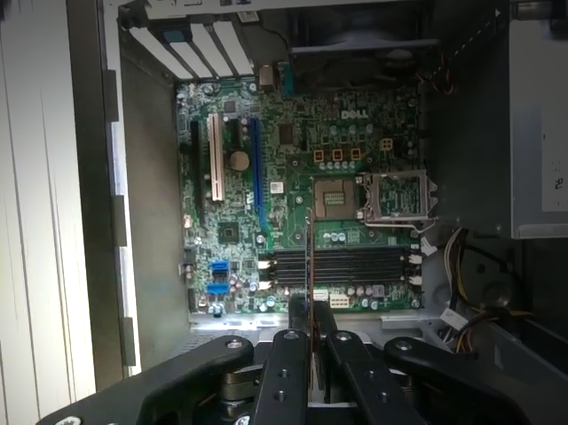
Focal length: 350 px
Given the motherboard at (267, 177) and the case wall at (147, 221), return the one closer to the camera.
The case wall.
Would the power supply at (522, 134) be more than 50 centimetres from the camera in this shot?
No.
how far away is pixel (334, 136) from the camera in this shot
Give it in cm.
Approximately 35.5 centimetres.
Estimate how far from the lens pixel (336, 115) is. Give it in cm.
Approximately 35.4 centimetres.
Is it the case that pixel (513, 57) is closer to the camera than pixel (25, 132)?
Yes.
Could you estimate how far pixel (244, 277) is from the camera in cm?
Approximately 37.1 centimetres.
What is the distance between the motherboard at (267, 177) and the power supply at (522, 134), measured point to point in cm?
Approximately 22.3 centimetres.
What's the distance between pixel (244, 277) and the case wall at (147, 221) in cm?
Approximately 12.1 centimetres.
